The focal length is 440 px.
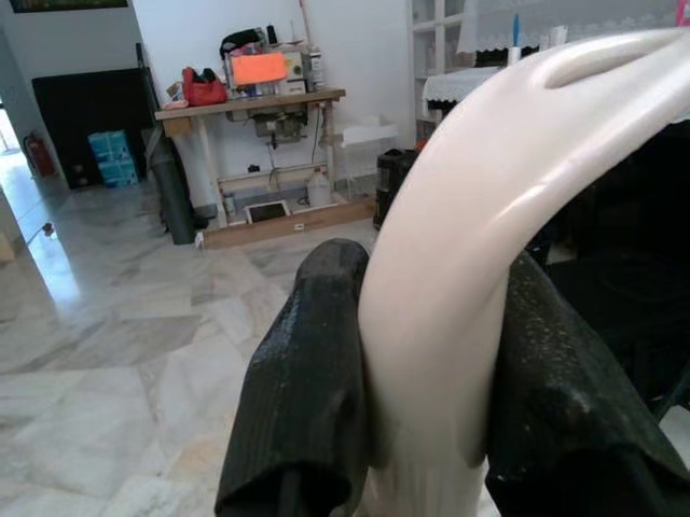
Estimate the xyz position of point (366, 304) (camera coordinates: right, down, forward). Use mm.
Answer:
(3, 8, 63)

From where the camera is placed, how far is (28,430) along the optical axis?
1153mm

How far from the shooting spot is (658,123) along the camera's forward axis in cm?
6.4

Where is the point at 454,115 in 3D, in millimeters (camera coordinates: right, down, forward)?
(17, -21, 68)

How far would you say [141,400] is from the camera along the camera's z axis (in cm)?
122.0

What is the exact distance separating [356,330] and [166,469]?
113.6cm

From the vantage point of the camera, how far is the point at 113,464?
3.366 ft

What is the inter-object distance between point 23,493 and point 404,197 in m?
1.293

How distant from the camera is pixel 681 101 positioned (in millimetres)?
63

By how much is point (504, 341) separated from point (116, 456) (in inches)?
48.63

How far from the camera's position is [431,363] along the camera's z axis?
0.058 meters

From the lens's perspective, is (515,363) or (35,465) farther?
(35,465)

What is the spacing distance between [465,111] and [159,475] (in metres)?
1.153

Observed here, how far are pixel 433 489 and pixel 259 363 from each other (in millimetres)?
35

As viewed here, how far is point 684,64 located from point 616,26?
1.834 meters

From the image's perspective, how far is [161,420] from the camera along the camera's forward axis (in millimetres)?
1140

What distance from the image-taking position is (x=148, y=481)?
0.979 m

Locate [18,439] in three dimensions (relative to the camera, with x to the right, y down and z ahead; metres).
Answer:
(-0.836, 0.485, 1.124)

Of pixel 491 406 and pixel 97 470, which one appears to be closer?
pixel 491 406

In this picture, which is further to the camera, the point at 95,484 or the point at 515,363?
the point at 95,484

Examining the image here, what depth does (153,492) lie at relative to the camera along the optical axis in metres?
0.954
